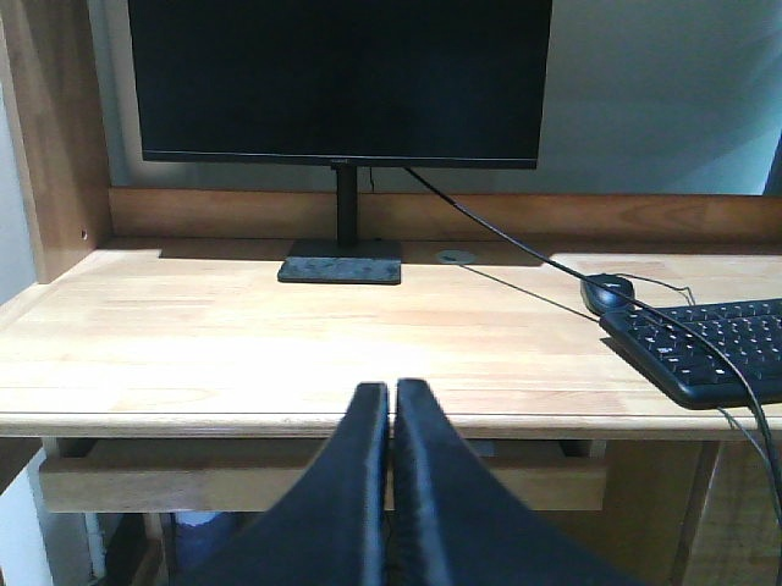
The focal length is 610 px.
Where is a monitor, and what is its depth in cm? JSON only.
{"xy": [340, 79], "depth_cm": 81.1}
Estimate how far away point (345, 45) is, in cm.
79.7
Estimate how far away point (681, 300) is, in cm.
81.5
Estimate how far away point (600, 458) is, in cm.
59.3
